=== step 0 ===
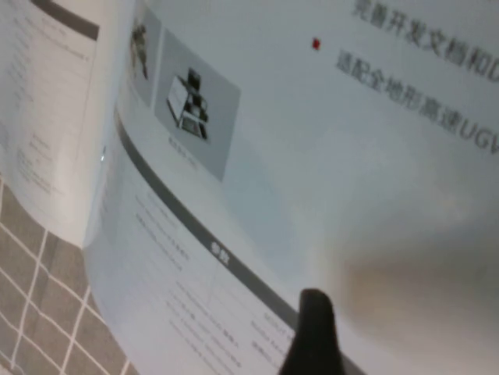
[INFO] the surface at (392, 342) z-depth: 0.132 meters
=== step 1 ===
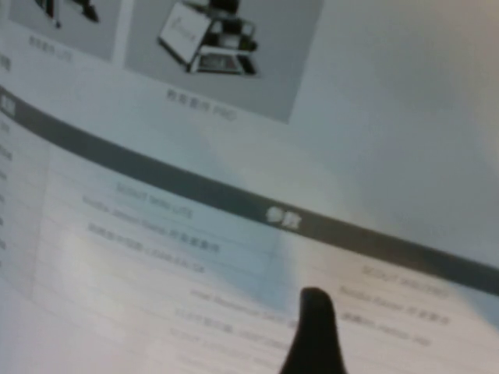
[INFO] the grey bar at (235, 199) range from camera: 0.137 meters
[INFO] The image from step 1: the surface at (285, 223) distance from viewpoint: 0.135 meters
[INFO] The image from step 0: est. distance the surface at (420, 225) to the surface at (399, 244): 0.008 meters
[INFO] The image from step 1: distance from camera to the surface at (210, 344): 0.153 meters
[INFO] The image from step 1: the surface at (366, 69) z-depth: 0.118 meters
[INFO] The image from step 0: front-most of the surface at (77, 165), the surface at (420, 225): the surface at (420, 225)
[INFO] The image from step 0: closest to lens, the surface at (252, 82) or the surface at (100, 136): the surface at (252, 82)
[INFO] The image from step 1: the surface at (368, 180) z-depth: 0.126 meters
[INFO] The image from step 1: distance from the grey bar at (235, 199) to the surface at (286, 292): 0.032 meters
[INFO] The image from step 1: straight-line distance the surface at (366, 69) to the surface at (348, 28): 0.011 meters
